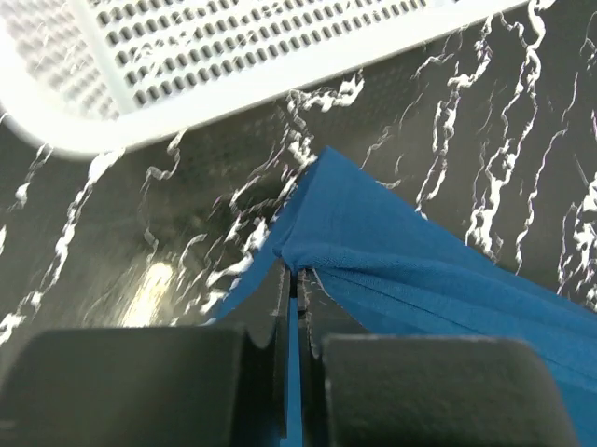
> Depth order question: does the spot at (68, 298) come after the spot at (524, 296) going away from the camera? Reply YES or NO.
NO
> Depth order question: does the spot at (299, 83) come after the spot at (256, 51) going away from the camera? Reply YES or NO.
NO
> Depth order question: does the spot at (142, 182) come after the spot at (34, 26) going away from the camera? Reply YES or NO.
YES
> distance camera the spot at (387, 269)
25.8 cm
> What's the straight distance from the spot at (387, 269) over to the spot at (68, 298)?
21.7 cm
